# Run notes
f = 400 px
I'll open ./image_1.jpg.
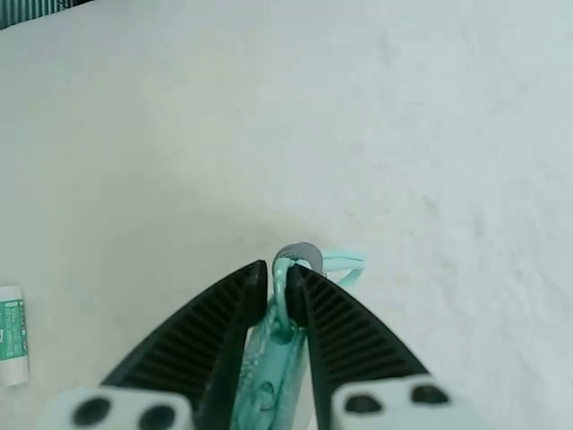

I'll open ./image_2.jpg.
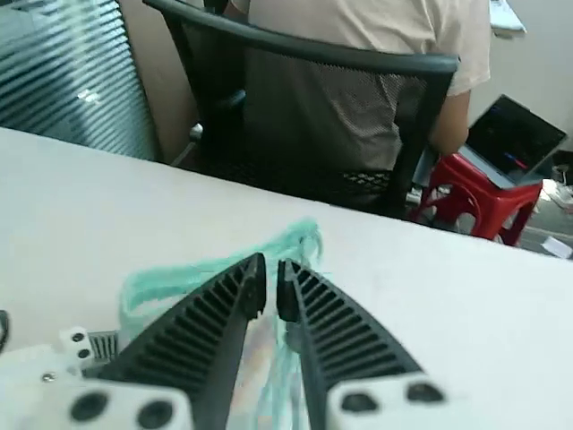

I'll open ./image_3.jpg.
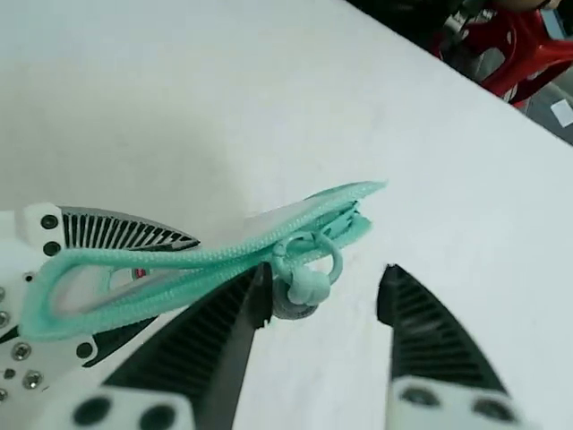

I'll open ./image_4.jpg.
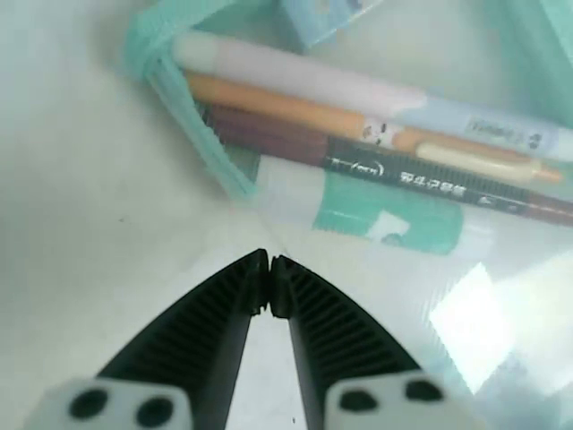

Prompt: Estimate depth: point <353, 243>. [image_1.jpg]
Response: ~29.0 cm

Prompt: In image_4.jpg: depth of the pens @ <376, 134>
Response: ~14.7 cm

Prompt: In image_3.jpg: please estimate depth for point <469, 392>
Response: ~7.6 cm

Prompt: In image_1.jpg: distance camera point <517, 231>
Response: ~27.2 cm

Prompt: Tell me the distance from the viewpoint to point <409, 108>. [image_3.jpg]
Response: ~41.4 cm

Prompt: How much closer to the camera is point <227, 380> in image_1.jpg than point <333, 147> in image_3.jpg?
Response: 28.1 cm

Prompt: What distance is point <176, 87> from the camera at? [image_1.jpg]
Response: ~32.5 cm

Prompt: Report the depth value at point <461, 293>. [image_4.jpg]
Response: ~17.6 cm

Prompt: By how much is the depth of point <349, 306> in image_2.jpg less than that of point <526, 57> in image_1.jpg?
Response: 17.1 cm

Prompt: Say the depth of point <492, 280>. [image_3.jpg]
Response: ~40.3 cm

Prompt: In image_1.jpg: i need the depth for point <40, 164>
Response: ~34.2 cm

